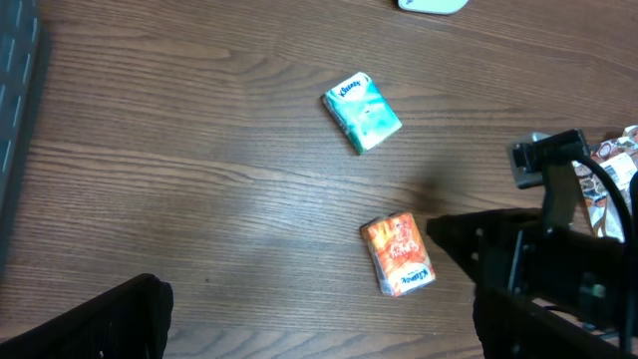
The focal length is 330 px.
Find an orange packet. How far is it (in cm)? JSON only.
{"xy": [391, 234], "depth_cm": 32.8}
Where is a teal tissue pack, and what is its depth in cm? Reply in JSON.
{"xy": [366, 119], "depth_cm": 33.7}
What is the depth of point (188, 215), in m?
0.314
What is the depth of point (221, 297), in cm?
31.2
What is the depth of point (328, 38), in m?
0.371
